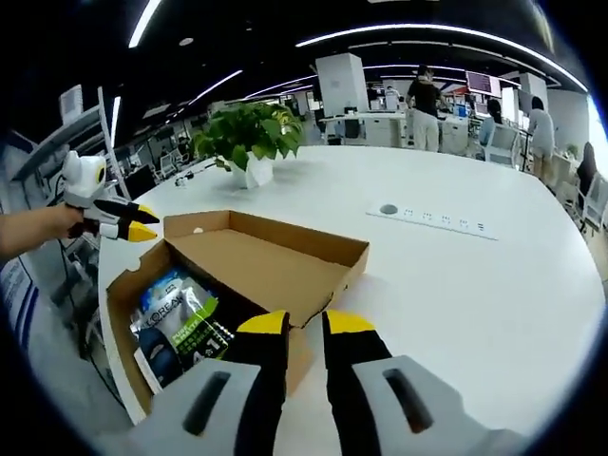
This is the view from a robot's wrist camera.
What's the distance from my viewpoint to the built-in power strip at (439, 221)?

The camera is 13.1 inches from the built-in power strip at (439, 221).

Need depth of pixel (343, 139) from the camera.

Estimated at 160.7 inches.

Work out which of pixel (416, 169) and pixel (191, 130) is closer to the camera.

That's pixel (416, 169).

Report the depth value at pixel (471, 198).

Around 14.8 inches.

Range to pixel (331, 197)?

Pixel (331, 197) sits about 19.5 inches away.

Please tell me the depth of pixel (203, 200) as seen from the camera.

Approximately 26.1 inches.

